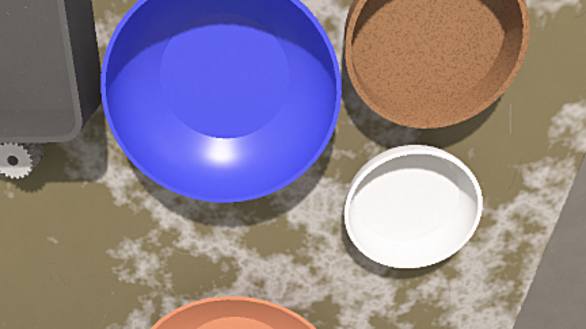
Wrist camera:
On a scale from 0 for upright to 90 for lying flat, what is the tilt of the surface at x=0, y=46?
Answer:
90 deg.
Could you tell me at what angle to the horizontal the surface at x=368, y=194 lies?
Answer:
0 deg.
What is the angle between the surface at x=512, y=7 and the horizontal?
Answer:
84 deg.
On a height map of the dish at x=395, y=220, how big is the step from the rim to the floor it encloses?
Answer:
21 mm.
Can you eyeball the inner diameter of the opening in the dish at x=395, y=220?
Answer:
85 mm.
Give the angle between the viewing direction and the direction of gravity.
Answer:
25 deg.
